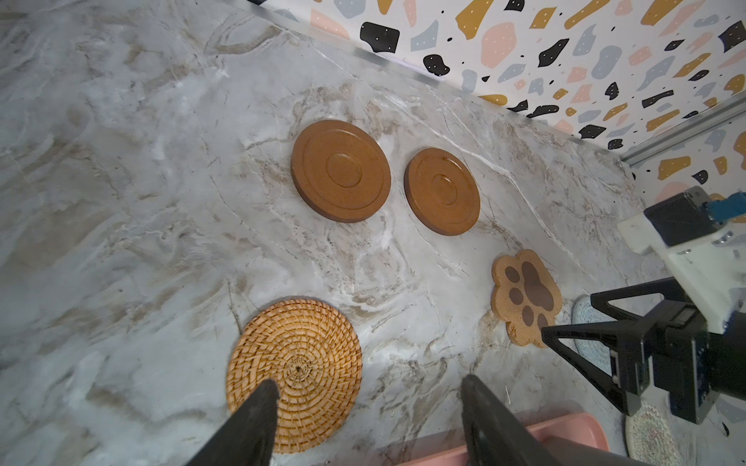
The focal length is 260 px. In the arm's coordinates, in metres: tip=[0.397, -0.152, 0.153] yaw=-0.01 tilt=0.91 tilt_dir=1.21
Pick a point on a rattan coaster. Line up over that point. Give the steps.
Rattan coaster: at (299, 345)
Going straight down, the gripper lands at: (301, 369)
Offset right in the image ≈ -0.003 m
Offset up in the image ≈ 0.016 m
Image right, in the arm's axes = (cos(yaw), sin(yaw)) = (cos(-0.01), sin(-0.01)) = (1.000, -0.010)
Image up, in the arm's axes = (-sin(yaw), cos(yaw)) = (0.010, 1.000)
Move = offset right × image right + offset up × image up = -0.003 × (1.000, -0.010) + 0.016 × (0.010, 1.000) = (-0.003, 0.016) m
Goal = tip + move = (0.397, -0.152) + (-0.003, 0.016) = (0.394, -0.136) m
Length of the move = √((-0.003)² + 0.016²) = 0.016 m
Lined up before moving (within 0.02 m)? 0.016 < 0.02, so yes
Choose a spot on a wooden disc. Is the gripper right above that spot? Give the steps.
Wooden disc: at (340, 170)
Going straight down, the gripper lands at: (301, 369)
Offset right in the image ≈ 0.024 m
Offset up in the image ≈ 0.178 m
Image right, in the arm's axes = (cos(yaw), sin(yaw)) = (cos(-0.01), sin(-0.01)) = (1.000, -0.010)
Image up, in the arm's axes = (-sin(yaw), cos(yaw)) = (0.010, 1.000)
Move = offset right × image right + offset up × image up = 0.024 × (1.000, -0.010) + 0.178 × (0.010, 1.000) = (0.026, 0.178) m
Goal = tip + move = (0.397, -0.152) + (0.026, 0.178) = (0.423, 0.026) m
Length of the move = √(0.026² + 0.178²) = 0.180 m
Lined up (within 0.02 m)? 0.180 ≥ 0.02, so no
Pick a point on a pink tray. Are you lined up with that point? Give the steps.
Pink tray: at (579, 428)
Going straight down, the gripper lands at: (301, 369)
Offset right in the image ≈ 0.330 m
Offset up in the image ≈ -0.070 m
Image right, in the arm's axes = (cos(yaw), sin(yaw)) = (cos(-0.01), sin(-0.01)) = (1.000, -0.010)
Image up, in the arm's axes = (-sin(yaw), cos(yaw)) = (0.010, 1.000)
Move = offset right × image right + offset up × image up = 0.330 × (1.000, -0.010) + (-0.070) × (0.010, 1.000) = (0.329, -0.073) m
Goal = tip + move = (0.397, -0.152) + (0.329, -0.073) = (0.726, -0.225) m
Length of the move = √(0.329² + (-0.073)²) = 0.337 m
Lined up (within 0.02 m)? 0.337 ≥ 0.02, so no
